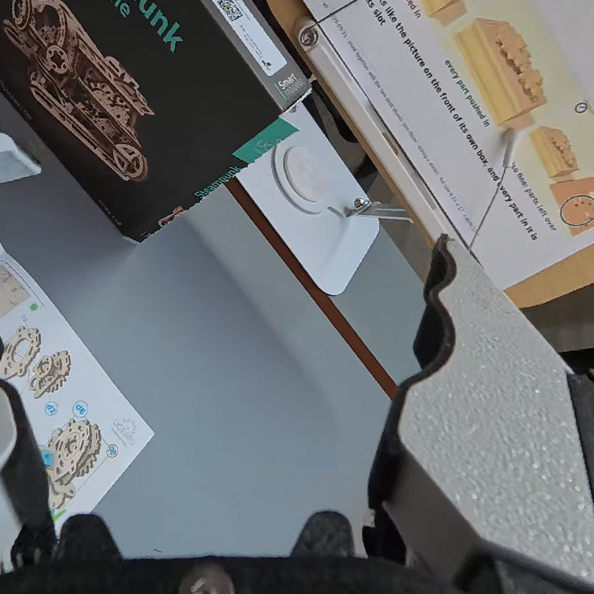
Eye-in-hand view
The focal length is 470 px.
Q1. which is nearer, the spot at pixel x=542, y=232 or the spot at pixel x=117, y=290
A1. The spot at pixel x=117, y=290

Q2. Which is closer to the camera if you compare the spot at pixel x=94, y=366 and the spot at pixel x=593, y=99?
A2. The spot at pixel x=94, y=366

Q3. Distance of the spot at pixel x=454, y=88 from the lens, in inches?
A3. 13.3 inches

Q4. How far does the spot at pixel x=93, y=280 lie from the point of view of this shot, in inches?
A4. 11.9 inches

